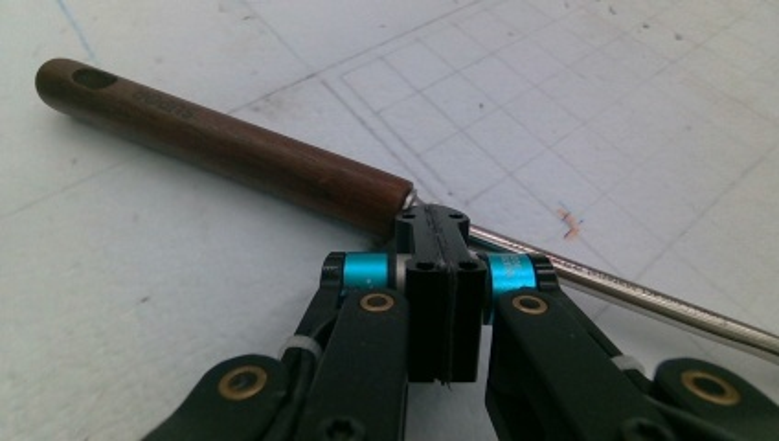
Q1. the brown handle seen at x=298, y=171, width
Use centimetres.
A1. 1.6

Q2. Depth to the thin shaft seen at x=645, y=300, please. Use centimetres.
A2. 10.2

